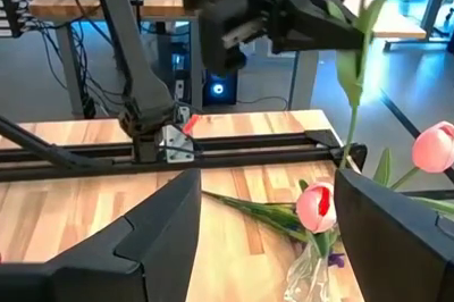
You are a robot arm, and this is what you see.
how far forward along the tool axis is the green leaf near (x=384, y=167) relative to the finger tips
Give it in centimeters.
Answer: The green leaf near (x=384, y=167) is 21.0 cm ahead.
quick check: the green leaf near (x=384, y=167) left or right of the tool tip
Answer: Right!
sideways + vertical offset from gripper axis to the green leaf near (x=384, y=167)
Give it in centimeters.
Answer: You'd move 12.0 cm right and 10.1 cm down.
